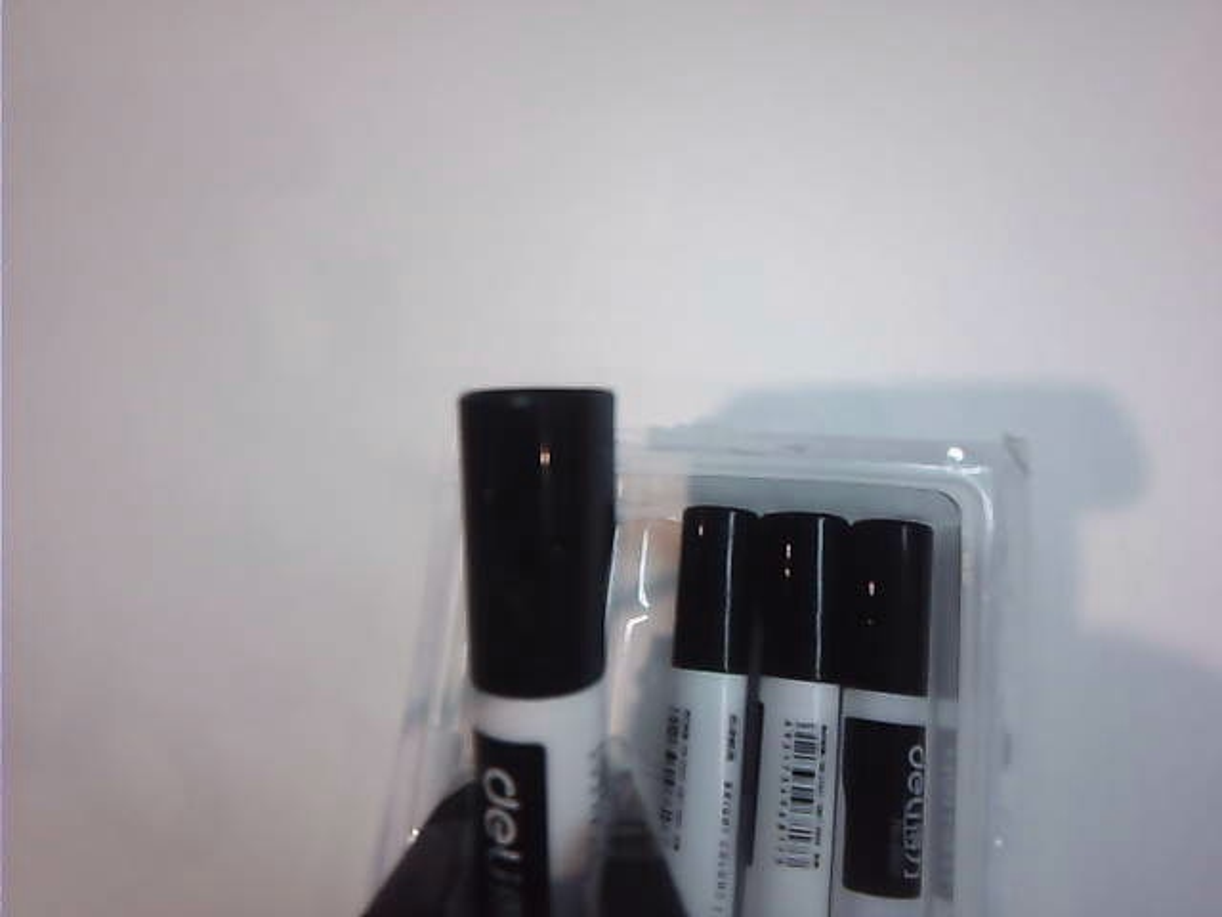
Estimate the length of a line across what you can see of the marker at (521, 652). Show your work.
True size ≈ 1.4 cm
Edge pixels: (470, 654), (603, 651)
Apparent size = √((603 − 470)² + (654 − 651)²) = 133 px
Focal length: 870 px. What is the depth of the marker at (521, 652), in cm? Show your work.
Distance = focal length × true size ÷ apparent size = 870 × 1.4 ÷ 133 = 9.2 cm
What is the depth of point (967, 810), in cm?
14.8
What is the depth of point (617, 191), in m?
0.209
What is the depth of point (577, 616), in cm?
8.7
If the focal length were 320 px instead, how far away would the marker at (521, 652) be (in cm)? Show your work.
Distance = focal length × true size ÷ apparent size = 320 × 1.4 ÷ 133 = 3.4 cm
